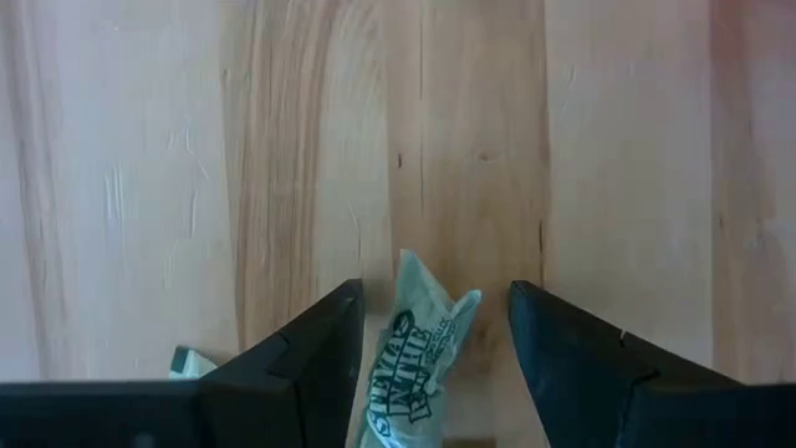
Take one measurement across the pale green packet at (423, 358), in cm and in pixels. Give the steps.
Actual span ≈ 1.8 cm
Edge pixels: (378, 347), (449, 365)
Span in pixels = sqrt((449 - 378)^2 + (365 - 347)^2) = 73 px
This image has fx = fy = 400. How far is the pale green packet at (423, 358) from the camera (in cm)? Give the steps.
Distance from the camera = focal length * actual span / span in pixels = 400 * 1.8 / 73 = 9.9 cm
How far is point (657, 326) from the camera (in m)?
0.11
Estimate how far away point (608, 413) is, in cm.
6.4
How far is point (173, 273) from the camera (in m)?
0.11
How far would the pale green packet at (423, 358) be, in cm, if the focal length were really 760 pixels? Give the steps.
Distance from the camera = focal length * actual span / span in pixels = 760 * 1.8 / 73 = 18.7 cm
